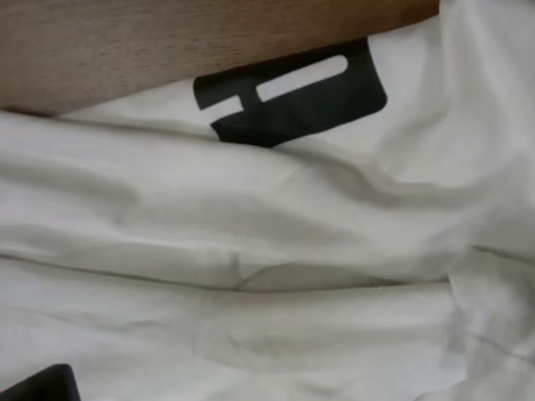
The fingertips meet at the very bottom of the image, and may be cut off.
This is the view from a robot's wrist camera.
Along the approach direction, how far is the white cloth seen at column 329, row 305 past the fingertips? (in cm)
Something like 11.4cm.

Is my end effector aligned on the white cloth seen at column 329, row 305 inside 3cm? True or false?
False.

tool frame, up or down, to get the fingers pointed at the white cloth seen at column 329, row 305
Move down.

